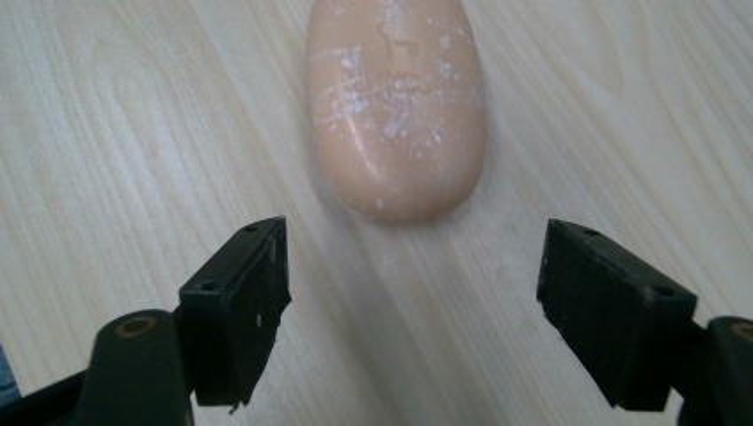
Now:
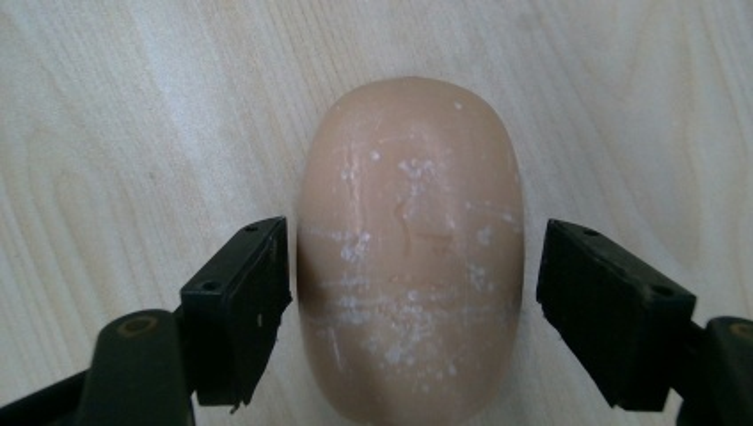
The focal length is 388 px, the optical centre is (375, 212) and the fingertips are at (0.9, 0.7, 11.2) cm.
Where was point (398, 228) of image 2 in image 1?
[381, 39]
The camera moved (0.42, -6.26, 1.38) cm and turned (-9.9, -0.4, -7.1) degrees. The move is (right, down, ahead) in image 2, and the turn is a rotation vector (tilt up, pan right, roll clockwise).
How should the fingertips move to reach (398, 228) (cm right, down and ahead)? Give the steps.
Same point in image 1: (381, 39)
Lens distortion: small
Corrected for the turn = (381, 39) rotated by (9.9, 0.4, 7.1) degrees = (412, -46)
Parallax in y = -46 - 228 = -274 px
Pixels from centre = -46 - 212 = -258 px
Depth = (focal length * move down - pixels from centre * move ahead) / parallax = (388 * (-6.26) - (-258) * 1.38) / (-274) = (-2428.88 - (-356.04)) / (-274) = -2072.84 / (-274) = 7.6 cm
Right of the camera = (x - centre x) * depth / focal length = (398 - 375) * 7.6 / 388 = 0.5 cm
Down from the camera = (y - centre y) * depth / focal length = (228 - 212) * 7.6 / 388 = 0.3 cm
Offset = (right, down, depth) - fingertips = (0.5, 0.3, 7.6) - (0.9, 0.7, 11.2) = (-0.4, -0.4, -3.6) cm
Between the fingers? maybe
